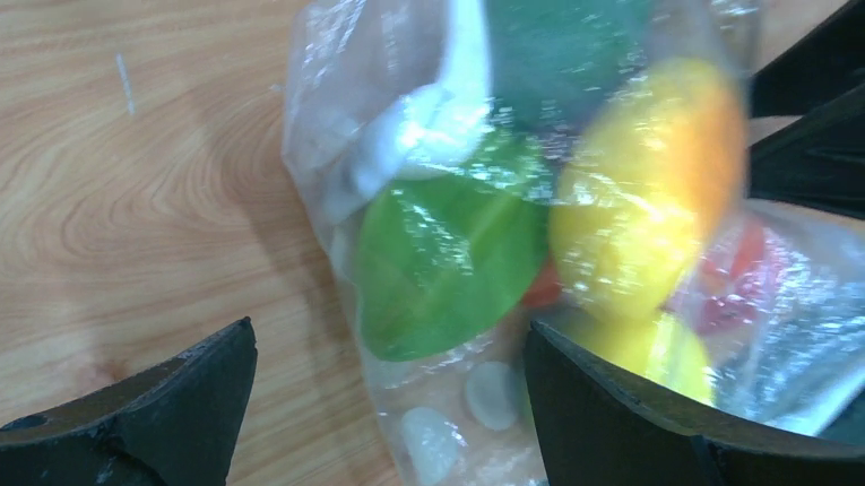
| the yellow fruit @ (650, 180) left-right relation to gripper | right |
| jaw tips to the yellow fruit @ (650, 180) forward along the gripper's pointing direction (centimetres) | 4 |
